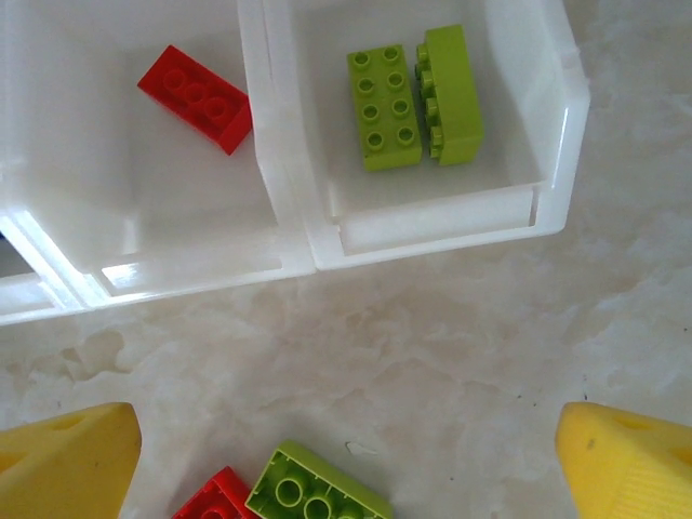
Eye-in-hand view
Which way should the wrist shift in the image, left or right, to go from hovering above the red lego @ (186, 87) to hovering above the lime green lego @ (443, 67)? Answer: right
Is the red lego @ (186, 87)'s pixel column index in the image higher than the lime green brick @ (381, 85)'s? Answer: no
